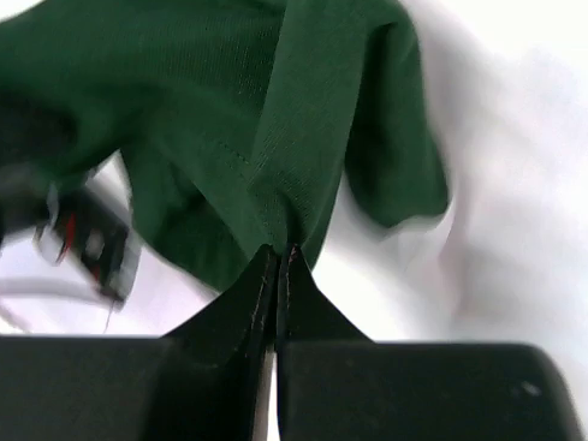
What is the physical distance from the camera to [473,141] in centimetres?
20.4

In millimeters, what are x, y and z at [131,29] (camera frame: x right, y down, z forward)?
(-48, -56, 136)

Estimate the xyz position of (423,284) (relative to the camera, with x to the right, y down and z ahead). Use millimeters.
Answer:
(68, 33, 247)

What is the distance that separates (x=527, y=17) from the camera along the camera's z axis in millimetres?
175

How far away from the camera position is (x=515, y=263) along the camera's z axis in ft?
0.70

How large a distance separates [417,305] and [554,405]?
231 mm

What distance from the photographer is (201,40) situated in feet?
0.45

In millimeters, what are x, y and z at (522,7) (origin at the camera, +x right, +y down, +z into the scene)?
(88, -82, 175)

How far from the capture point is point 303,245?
0.459 feet

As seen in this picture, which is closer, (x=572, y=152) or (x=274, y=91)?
(x=274, y=91)

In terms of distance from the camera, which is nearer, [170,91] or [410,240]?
[170,91]

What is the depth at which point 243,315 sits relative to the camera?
0.09 meters

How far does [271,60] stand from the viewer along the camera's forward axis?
141 mm

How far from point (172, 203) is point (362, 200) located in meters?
0.08

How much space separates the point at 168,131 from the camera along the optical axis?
0.539 feet

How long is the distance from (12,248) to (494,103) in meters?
0.55

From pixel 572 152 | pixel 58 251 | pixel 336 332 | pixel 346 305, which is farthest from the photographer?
pixel 58 251

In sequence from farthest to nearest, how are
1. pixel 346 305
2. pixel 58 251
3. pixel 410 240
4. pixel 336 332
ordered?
pixel 58 251 > pixel 346 305 > pixel 410 240 > pixel 336 332

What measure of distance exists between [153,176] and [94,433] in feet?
0.54

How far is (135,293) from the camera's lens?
1.401 feet

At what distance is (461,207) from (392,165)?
0.06 metres

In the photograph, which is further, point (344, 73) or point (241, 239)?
point (241, 239)

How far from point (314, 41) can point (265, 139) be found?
0.03 metres
